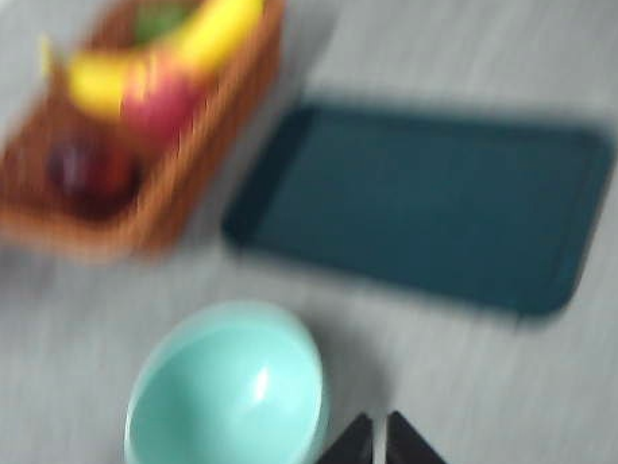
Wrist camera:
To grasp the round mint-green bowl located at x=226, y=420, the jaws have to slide left.
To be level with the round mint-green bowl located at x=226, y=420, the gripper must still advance 23cm.
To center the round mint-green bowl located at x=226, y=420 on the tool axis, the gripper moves 10cm left and 15cm down.
